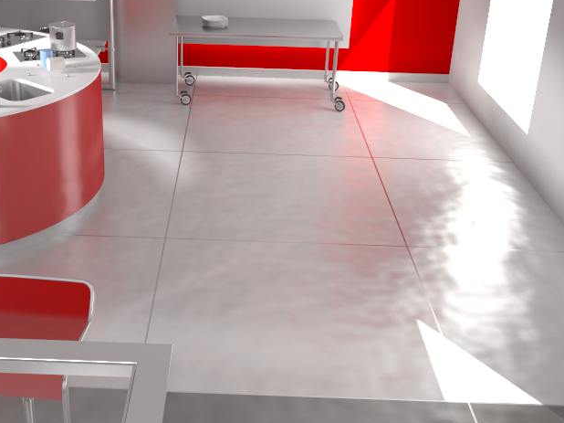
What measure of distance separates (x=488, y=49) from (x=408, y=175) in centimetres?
191

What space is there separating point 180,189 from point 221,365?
6.81 ft

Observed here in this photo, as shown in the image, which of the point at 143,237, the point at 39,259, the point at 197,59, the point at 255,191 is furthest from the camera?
the point at 197,59

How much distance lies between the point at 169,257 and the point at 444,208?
200 cm

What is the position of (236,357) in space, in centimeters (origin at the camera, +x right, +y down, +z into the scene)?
(-22, 70, 392)

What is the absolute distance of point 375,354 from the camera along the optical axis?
4032 mm

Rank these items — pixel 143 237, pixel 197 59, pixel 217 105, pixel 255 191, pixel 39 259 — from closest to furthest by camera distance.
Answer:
pixel 39 259, pixel 143 237, pixel 255 191, pixel 217 105, pixel 197 59

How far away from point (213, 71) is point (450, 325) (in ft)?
15.7

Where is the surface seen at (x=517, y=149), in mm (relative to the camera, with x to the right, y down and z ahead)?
(1819, -483, 6409)

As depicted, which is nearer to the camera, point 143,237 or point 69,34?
point 143,237

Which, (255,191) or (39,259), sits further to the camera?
(255,191)

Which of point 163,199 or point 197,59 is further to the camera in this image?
point 197,59

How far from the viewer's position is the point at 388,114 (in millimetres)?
7452

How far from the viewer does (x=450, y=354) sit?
407 centimetres

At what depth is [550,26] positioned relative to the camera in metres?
5.82

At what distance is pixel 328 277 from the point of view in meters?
4.68

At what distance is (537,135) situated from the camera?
600 centimetres

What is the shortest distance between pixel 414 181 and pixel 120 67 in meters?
3.38

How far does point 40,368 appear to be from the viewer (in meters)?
2.13

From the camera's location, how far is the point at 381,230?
527 cm

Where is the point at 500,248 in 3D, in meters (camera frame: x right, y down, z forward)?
(1.35, 0.23, 5.14)

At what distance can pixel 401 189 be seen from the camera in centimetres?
590

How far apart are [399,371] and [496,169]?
2.88m
